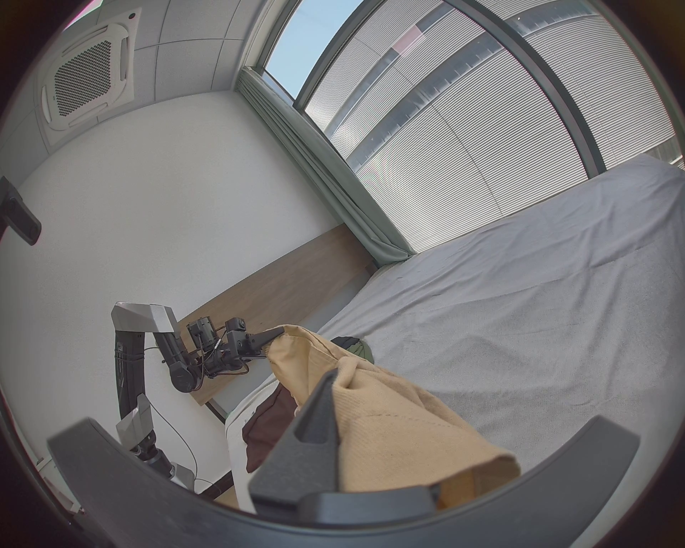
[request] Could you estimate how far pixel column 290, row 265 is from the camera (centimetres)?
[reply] 113.6cm
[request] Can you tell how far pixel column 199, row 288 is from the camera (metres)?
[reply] 0.831m
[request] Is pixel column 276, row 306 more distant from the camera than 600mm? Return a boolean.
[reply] true
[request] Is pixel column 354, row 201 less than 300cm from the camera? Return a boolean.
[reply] true
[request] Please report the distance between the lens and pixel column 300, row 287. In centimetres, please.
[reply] 112.4cm
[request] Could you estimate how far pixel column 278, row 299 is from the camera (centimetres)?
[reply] 102.6cm
